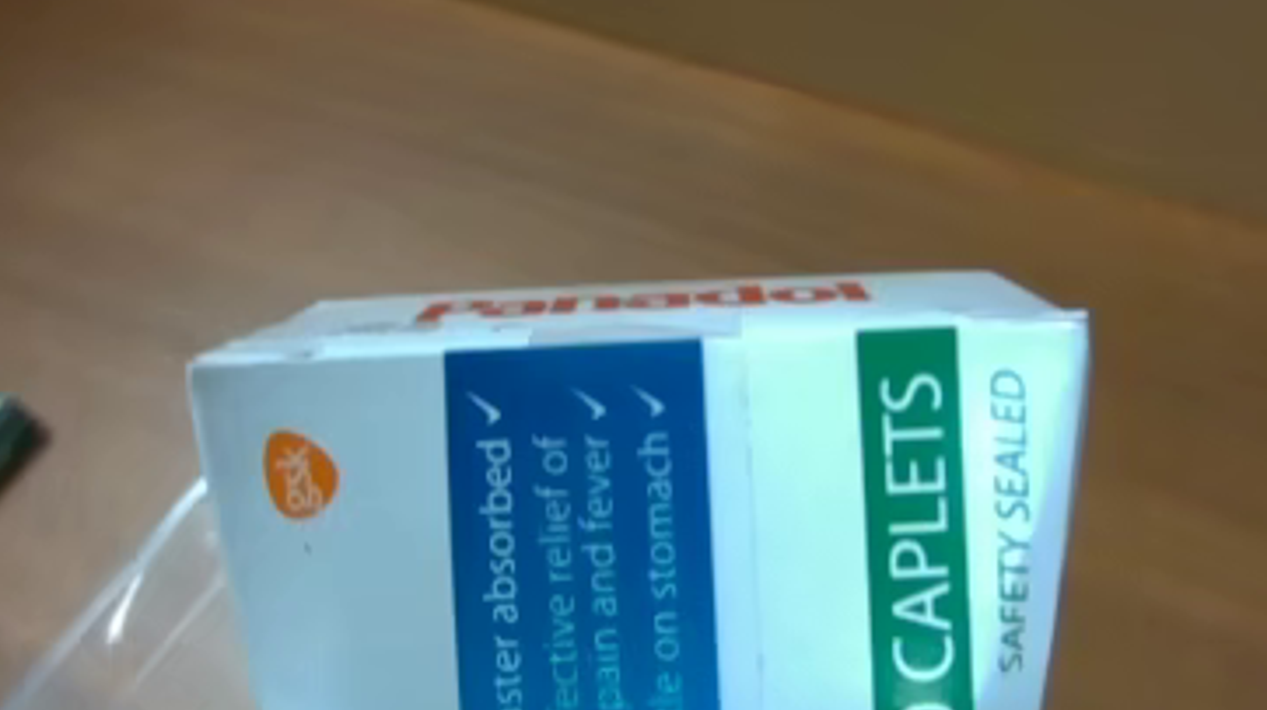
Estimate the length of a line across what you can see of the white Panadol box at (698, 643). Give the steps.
Real size ≈ 4.9 cm
Edges: (249, 654), (1051, 635)
Size in the image = √((1051 − 249)² + (654 − 635)²) = 802 px
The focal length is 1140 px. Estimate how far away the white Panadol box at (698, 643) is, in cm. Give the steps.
Depth = focal length × real size / size in the image = 1140 × 4.9 / 802 = 7.0 cm
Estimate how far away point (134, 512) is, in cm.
46.2
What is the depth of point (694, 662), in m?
0.068
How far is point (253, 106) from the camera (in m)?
0.585
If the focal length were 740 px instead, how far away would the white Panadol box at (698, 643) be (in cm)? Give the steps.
Depth = focal length × real size / size in the image = 740 × 4.9 / 802 = 4.5 cm
